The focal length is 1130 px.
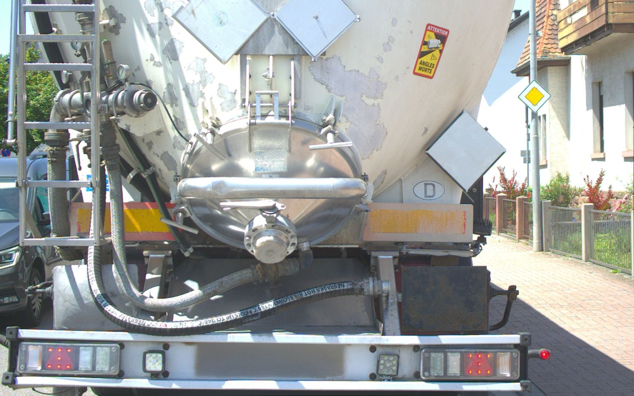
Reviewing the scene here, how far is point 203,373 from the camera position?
5033mm

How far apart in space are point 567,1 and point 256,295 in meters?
26.7

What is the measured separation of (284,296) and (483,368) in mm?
1144

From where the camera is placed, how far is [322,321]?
5533 millimetres

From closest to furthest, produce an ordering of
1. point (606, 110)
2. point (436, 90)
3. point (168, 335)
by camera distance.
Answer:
point (168, 335)
point (436, 90)
point (606, 110)

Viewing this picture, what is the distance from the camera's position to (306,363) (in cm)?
511

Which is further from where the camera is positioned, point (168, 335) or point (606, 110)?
point (606, 110)

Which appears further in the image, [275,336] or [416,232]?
[416,232]

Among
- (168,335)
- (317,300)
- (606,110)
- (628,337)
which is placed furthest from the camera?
(606,110)

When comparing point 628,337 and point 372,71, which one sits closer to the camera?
point 372,71

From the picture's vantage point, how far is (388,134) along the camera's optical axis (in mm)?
5267

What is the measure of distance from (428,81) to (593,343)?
17.5ft

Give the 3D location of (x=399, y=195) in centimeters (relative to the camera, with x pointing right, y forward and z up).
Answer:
(43, 579, -1)

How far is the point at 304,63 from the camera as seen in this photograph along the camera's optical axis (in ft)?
16.4

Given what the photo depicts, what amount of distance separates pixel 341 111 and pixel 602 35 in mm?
20887

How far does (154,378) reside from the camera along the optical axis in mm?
4981

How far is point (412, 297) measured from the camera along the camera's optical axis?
5344 mm

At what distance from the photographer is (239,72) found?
503cm

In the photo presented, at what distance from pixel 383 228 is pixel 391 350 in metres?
0.84

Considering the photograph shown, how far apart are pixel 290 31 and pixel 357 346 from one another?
4.69 feet

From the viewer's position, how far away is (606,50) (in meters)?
26.5

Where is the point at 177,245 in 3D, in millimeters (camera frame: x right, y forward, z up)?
(-688, 5646, -256)

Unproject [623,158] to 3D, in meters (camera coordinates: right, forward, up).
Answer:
(7.01, 25.68, 0.80)
